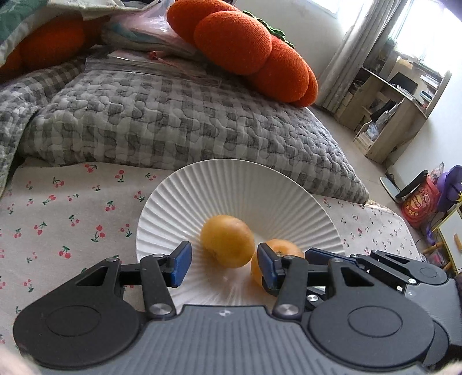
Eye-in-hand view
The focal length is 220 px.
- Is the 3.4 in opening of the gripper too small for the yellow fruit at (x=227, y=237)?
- No.
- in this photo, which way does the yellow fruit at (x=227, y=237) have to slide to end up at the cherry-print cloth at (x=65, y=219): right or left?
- Left.
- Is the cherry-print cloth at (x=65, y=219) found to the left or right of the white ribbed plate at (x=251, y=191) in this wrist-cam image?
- Left.
